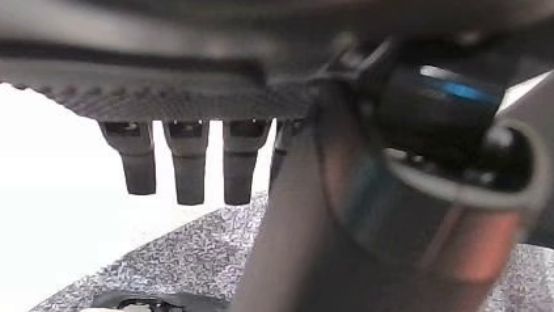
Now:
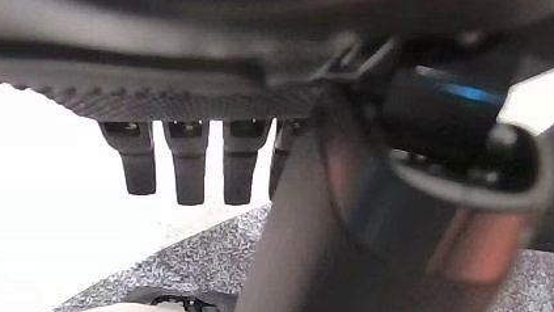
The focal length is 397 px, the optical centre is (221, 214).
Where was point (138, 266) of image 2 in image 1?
[104, 271]
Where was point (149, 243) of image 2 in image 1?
[115, 247]
